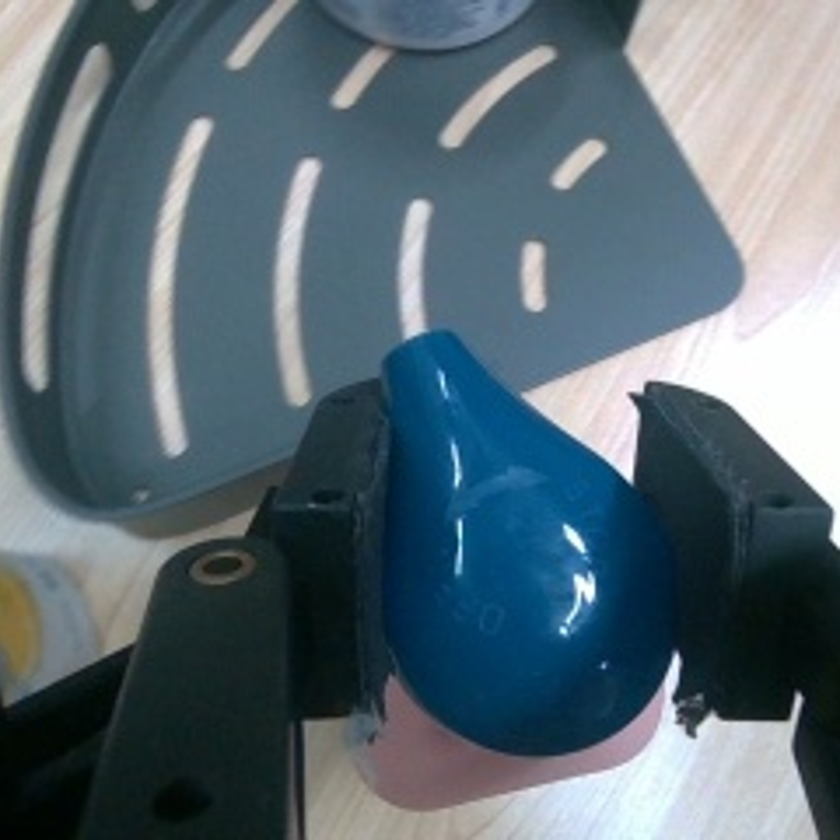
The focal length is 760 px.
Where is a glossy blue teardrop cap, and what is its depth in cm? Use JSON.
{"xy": [526, 575], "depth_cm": 8.8}
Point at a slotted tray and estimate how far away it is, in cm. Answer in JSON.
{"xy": [215, 299], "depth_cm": 24.1}
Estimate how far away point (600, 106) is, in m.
0.263
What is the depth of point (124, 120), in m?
0.252
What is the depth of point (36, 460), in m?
0.194
